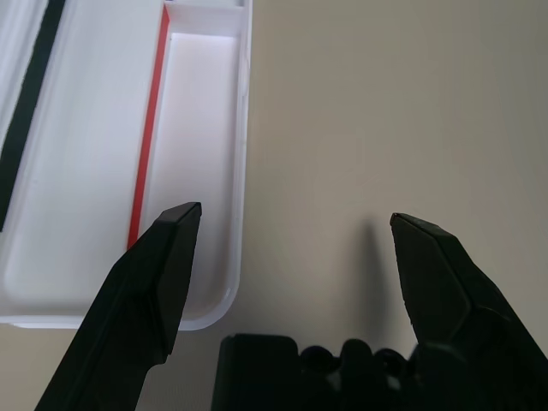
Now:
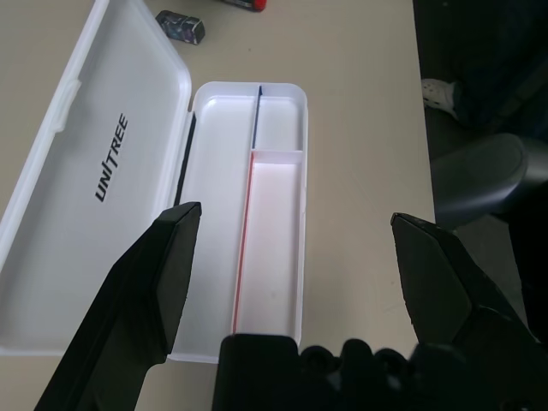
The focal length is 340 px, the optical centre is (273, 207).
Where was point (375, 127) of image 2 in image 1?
[524, 94]
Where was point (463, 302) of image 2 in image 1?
on the gripper
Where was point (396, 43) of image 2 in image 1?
out of view
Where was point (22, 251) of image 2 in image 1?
out of view
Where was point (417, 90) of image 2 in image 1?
out of view
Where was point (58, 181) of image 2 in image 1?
out of view
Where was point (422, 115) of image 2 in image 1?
out of view
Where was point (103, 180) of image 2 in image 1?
out of view
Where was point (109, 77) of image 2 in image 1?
out of view
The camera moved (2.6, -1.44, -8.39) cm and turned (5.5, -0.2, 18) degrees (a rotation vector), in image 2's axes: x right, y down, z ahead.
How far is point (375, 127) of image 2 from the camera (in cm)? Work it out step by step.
In image 1: (524, 94)
Lens distortion: small
With the camera's turn undone = (524, 94) rotated by (-5.5, 0.2, -18) degrees = (476, 60)
Disparity in x = 476 - 375 = 101 px
Pixels from centre = 476 - 273 = 203 px
Depth = (focal length * move right - pixels from centre * move ahead) / disparity = (340 * 2.6 - 203 * (-8.39)) / 101 = (884 - (-1703.17)) / 101 = 2587.17 / 101 = 25.6 cm
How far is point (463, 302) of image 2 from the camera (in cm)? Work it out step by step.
In image 1: it moves with the camera, so can't triangulate
Depth by eye: about 7.8 cm
